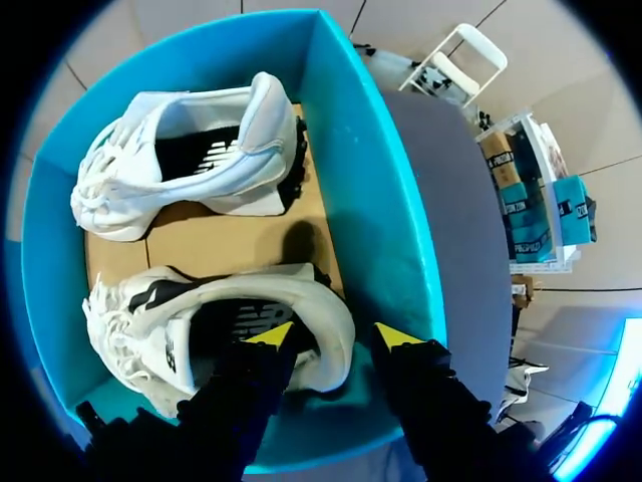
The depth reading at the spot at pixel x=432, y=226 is 9.9 in.
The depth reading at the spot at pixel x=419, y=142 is 10.3 in.
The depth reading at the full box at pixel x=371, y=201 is 4.5 in.
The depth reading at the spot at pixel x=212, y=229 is 7.3 in.
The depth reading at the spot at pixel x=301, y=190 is 8.3 in.
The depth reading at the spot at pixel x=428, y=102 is 10.9 in.
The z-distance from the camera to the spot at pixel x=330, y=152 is 6.2 in.
